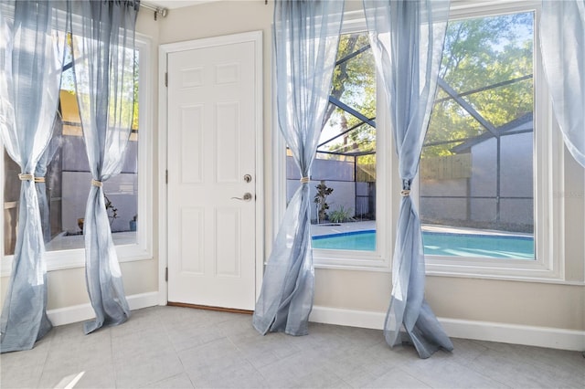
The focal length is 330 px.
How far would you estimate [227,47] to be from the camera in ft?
8.86

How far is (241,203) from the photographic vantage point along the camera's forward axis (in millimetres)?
2664

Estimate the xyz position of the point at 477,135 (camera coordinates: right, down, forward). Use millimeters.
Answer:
(1275, -406, 2307)

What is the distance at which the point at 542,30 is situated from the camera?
2.06 meters

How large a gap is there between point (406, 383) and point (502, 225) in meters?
1.26

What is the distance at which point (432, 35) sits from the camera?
2133 mm

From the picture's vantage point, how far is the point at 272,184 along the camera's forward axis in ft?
8.57

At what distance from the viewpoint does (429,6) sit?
7.01 ft

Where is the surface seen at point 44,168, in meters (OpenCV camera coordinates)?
(-1.76, -0.19, 2.38)

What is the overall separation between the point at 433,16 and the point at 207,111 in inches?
69.4

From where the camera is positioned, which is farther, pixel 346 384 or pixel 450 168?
pixel 450 168

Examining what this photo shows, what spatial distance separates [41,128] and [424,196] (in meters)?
2.70

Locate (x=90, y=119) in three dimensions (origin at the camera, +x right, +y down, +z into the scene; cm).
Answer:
(-148, -55, 246)

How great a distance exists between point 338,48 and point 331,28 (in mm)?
169

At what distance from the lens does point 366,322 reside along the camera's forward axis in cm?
239

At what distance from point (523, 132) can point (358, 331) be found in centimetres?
174

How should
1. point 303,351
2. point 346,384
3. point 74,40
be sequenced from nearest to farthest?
point 346,384
point 303,351
point 74,40

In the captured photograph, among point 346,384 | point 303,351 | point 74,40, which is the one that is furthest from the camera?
point 74,40

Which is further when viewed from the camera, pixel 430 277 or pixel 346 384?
pixel 430 277

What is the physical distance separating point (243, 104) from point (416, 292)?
1856 millimetres

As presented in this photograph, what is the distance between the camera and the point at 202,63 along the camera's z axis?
2762 millimetres

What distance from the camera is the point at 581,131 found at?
6.47ft

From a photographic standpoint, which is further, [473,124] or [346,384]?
[473,124]
